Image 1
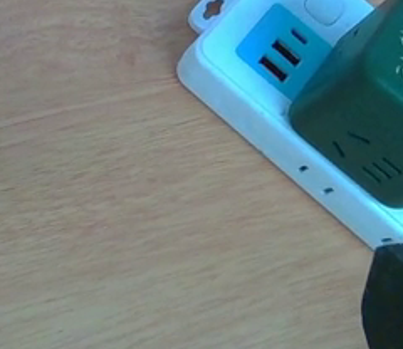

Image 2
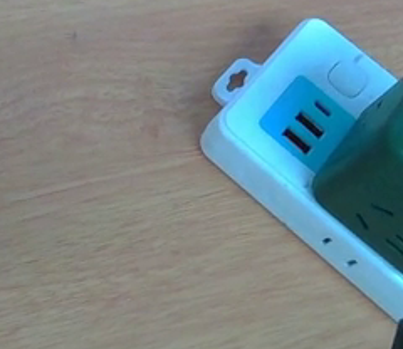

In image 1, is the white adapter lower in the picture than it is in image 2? no
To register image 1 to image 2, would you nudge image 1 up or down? down
